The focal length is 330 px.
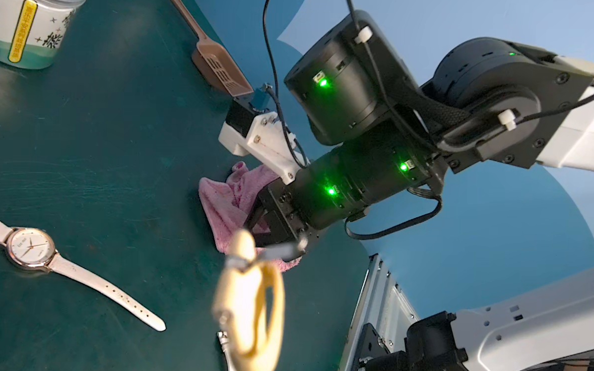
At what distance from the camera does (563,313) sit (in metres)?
0.341

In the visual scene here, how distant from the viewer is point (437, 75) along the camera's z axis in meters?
0.256

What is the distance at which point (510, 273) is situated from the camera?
0.661 metres

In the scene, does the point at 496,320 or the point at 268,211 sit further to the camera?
the point at 496,320

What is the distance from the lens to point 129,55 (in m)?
0.408

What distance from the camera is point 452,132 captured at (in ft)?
0.754

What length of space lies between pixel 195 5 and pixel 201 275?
51.4cm

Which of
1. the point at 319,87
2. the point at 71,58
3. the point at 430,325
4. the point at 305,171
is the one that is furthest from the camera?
the point at 430,325

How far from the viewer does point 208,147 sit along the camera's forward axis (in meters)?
0.445

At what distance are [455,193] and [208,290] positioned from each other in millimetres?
502

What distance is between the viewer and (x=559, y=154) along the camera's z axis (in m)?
0.242

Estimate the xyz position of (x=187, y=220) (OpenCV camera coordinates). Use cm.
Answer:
(-12.1, 3.7, 35.1)

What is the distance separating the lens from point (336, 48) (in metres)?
0.216

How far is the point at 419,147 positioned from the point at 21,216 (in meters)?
0.291

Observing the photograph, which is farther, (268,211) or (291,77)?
(268,211)

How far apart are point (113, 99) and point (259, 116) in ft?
0.577

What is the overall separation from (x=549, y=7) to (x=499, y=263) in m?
0.394

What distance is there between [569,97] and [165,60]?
1.438 ft

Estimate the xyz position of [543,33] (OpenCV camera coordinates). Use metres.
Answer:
(0.356, -0.205, 0.549)

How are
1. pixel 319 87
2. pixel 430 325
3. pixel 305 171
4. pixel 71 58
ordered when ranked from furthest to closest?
pixel 430 325, pixel 71 58, pixel 305 171, pixel 319 87

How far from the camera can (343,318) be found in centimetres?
50.3

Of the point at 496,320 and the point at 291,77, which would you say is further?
the point at 496,320

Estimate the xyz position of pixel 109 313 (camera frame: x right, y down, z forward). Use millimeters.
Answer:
(-148, 94, 240)
